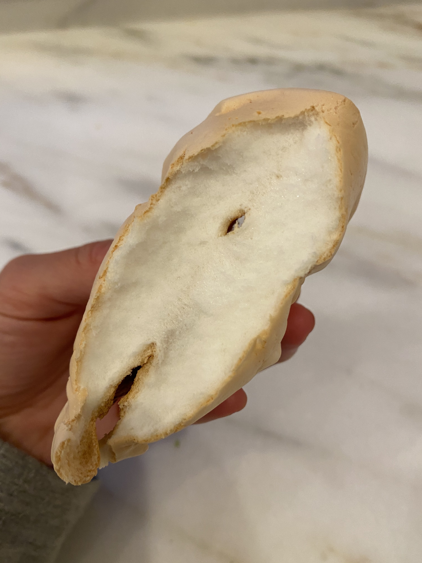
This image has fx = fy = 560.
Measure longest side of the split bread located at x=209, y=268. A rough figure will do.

14 centimeters

